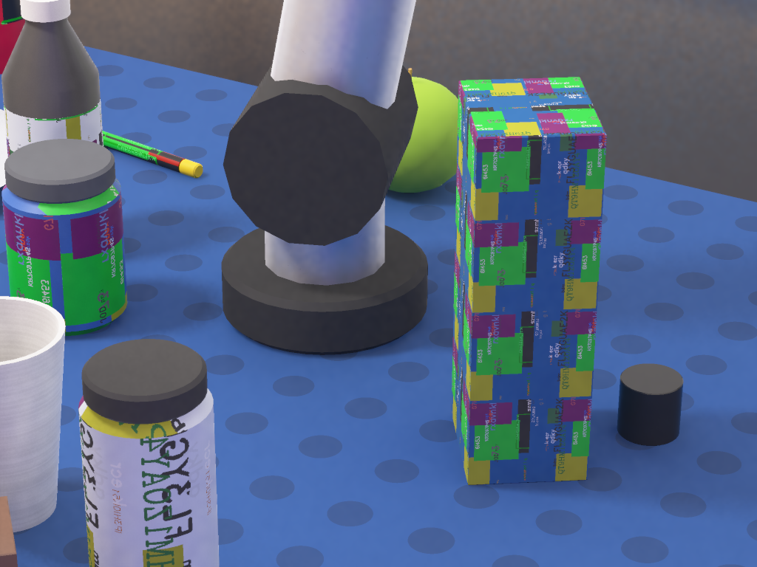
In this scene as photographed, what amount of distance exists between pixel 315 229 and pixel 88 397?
28.4 cm

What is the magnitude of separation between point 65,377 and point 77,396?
2.3cm

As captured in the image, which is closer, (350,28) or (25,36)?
(350,28)

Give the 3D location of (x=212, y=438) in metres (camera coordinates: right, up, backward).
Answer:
(-0.078, -0.073, -1.014)

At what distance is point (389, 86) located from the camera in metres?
1.238

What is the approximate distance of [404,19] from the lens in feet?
4.000

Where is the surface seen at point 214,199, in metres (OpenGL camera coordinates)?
(-0.111, 0.057, -1.469)

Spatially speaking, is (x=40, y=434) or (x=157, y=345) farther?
(x=40, y=434)

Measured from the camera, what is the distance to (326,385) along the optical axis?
1.244m

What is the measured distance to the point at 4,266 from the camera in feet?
4.522

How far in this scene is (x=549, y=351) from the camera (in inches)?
43.93

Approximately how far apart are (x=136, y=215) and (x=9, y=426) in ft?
1.287

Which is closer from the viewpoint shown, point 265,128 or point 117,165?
point 265,128

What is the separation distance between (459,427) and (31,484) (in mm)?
236

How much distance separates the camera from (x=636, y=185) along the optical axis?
1491 mm

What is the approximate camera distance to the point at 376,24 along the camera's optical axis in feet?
3.958

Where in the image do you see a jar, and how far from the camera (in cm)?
(66, 231), 125.8 cm

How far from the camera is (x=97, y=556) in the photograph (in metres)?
1.027
